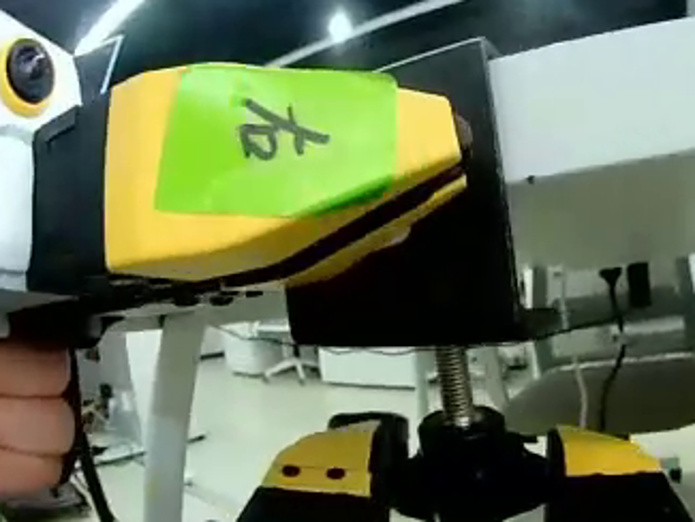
### From the camera's point of view, is the point at (631, 31) more than 4 in away? True or false?
false

### From the camera's point of view, is the point at (503, 101) more than 1 in away? True or false?
true

### From the camera's point of view, is the point at (668, 418) more than 20 in away? True or false?
true

